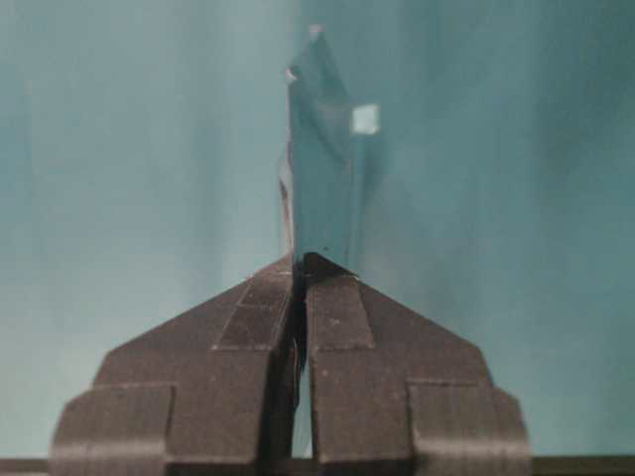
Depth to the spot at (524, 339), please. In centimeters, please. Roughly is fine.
33 cm
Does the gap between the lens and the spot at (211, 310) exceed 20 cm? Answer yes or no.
no
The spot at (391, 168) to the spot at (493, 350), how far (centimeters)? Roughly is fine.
11 cm
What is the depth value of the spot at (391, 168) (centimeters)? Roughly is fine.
32 cm
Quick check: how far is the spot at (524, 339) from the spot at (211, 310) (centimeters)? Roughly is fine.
26 cm
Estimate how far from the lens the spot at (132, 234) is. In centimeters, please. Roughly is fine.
35 cm
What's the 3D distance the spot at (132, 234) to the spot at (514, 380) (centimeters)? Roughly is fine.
22 cm
